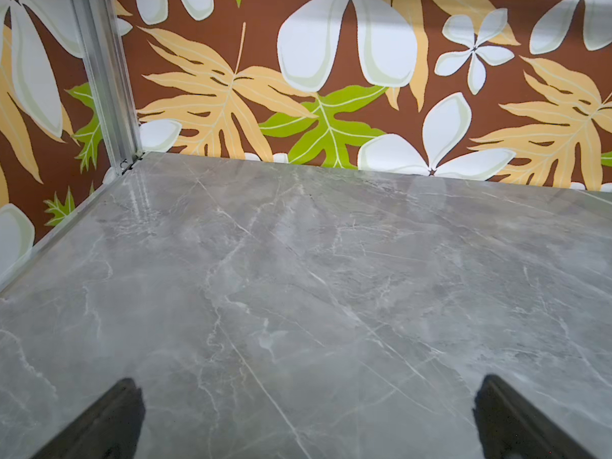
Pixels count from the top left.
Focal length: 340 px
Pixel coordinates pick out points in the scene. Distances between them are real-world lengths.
<question>Quick check: how far is point (609, 419) from point (563, 377)?</question>
<answer>3.1 cm</answer>
<question>Say whether point (450, 19) is located less than 20 cm from the camera that shot this.</question>
<answer>no</answer>
<question>Along the viewing direction, how far away is point (457, 350)?</question>
<answer>26.9 cm</answer>
